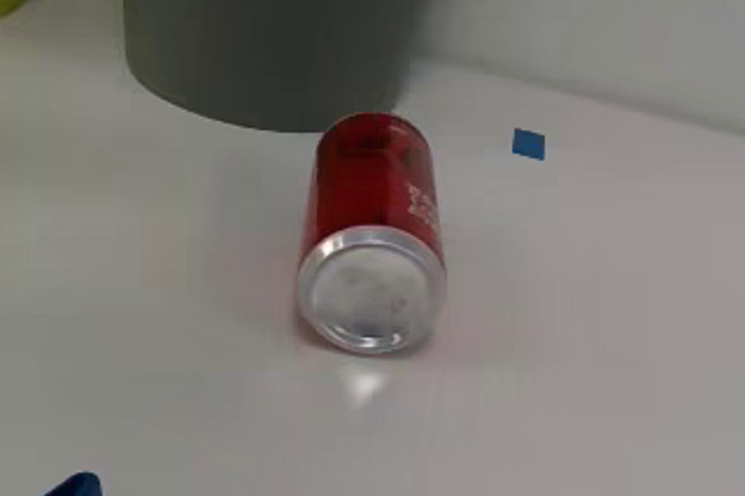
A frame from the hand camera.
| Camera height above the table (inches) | 8.1 |
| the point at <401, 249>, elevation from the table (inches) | 1.9 |
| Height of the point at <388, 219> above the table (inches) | 2.1 |
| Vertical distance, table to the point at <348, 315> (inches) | 0.7 |
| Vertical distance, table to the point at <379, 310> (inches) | 0.8 |
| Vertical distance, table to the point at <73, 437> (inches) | 0.0 |
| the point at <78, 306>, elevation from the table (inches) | 0.0 |
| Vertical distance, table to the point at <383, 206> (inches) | 2.0 |
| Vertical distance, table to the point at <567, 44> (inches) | 1.2 |
